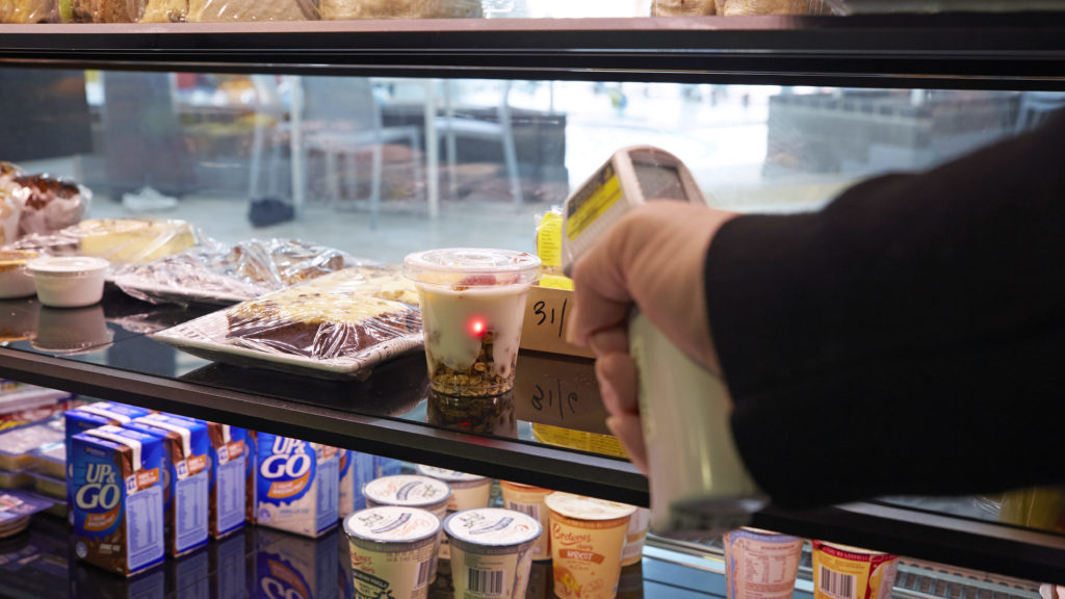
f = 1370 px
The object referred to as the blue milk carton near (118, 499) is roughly five inches long.
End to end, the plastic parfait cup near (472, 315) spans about four inches.
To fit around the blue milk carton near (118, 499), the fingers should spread three inches.
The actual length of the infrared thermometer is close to seven inches.
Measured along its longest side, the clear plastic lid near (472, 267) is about three inches.
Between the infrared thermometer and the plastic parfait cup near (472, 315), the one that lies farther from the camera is the plastic parfait cup.
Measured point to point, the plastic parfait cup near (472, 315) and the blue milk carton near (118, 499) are sixteen inches apart.
